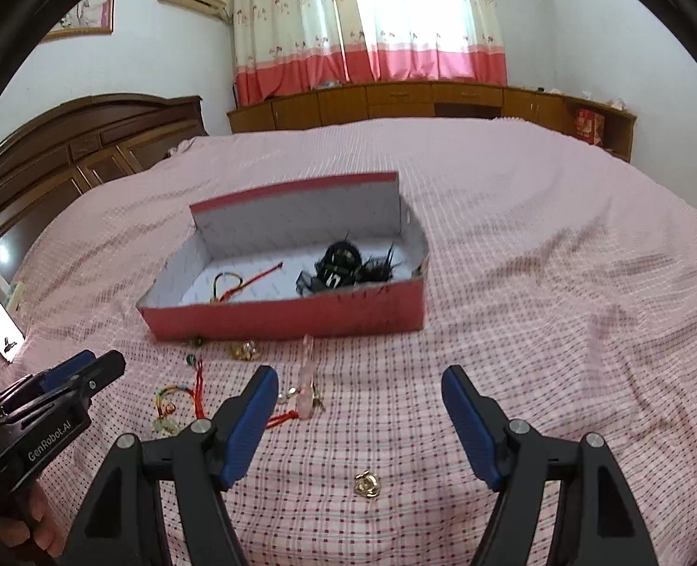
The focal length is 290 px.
Which is closer to the camera if you compare the point at (192,290) and the point at (229,123)? point at (192,290)
How far does the point at (232,442) lie from the point of view of this shot? Use cm. No need to be exact. 7
depth from camera for the point at (279,104)
Use cm. No need to be exact. 191
Can you tell how far the point at (349,194) is from the camera? Use cm. No need to be exact. 32
What distance is there between the point at (279,104) and the point at (209,352)? Use cm. No need to be exact. 229
Give me the range from the camera to the point at (209,352). Use cm. No need to be exact. 23
